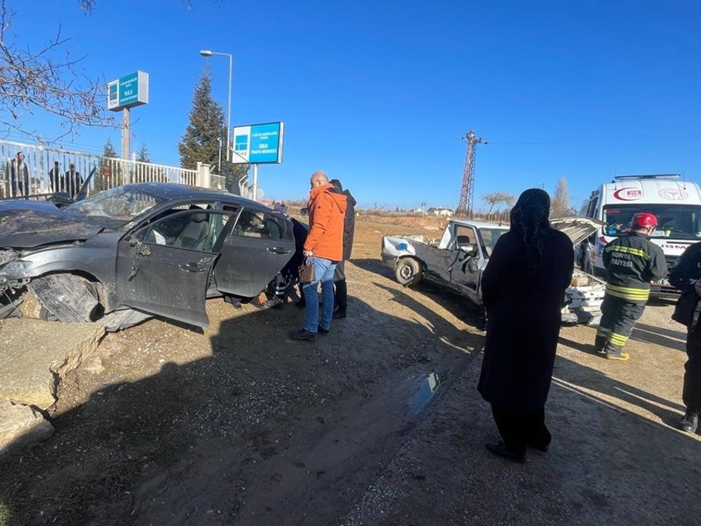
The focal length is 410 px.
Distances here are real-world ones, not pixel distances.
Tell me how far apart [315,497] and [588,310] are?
558 cm

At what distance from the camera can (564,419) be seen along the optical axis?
3700 mm

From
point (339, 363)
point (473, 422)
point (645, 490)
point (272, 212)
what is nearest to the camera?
point (645, 490)

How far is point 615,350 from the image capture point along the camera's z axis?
550 cm

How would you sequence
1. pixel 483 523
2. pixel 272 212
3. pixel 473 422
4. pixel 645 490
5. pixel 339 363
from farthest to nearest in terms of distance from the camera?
pixel 272 212 → pixel 339 363 → pixel 473 422 → pixel 645 490 → pixel 483 523

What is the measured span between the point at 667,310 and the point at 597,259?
1.62 m

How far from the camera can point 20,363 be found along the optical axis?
9.60 feet

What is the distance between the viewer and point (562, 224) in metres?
6.80

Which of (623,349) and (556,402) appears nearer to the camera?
(556,402)

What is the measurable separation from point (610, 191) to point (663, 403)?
7.15 metres

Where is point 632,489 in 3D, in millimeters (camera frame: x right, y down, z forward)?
(1820, 1467, 2796)

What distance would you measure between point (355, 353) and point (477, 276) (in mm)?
3058

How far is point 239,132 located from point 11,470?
20.8 meters

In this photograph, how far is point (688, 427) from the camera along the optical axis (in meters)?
3.68

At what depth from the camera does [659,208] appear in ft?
31.0

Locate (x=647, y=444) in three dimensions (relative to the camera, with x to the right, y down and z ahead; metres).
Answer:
(2.33, 1.43, 3.41)

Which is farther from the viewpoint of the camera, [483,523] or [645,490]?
[645,490]

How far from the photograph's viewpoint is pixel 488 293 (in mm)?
2805

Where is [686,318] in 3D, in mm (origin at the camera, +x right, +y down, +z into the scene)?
(2827, 472, 3672)

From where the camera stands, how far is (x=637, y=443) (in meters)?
3.43

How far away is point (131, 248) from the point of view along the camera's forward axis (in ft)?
12.6

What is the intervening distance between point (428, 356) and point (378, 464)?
261 centimetres
